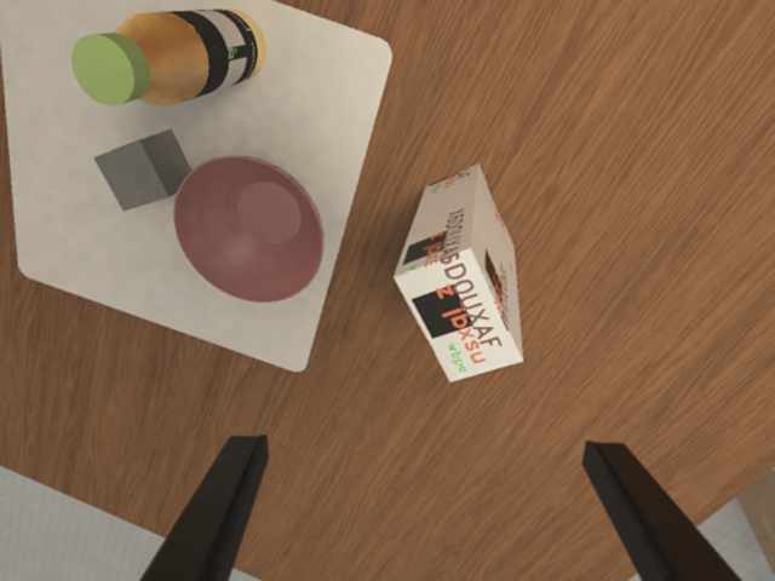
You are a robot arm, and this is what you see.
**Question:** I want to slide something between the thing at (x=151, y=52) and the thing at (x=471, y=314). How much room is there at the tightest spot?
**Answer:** 13.9 cm.

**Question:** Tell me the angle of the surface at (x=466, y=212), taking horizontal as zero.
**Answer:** 90°.

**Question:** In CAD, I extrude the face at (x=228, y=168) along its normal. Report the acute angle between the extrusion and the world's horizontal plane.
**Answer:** 35°.

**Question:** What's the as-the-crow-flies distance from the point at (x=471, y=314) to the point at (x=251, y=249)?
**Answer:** 22.1 cm.

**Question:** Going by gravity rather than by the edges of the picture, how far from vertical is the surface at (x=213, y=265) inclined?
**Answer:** 28°.

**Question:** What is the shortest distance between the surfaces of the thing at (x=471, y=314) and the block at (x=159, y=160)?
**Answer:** 17.9 cm.

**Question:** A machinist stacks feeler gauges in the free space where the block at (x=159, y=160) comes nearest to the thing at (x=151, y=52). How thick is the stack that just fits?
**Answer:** 5.9 cm.

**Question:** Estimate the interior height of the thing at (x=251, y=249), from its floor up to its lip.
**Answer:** 4.1 cm.

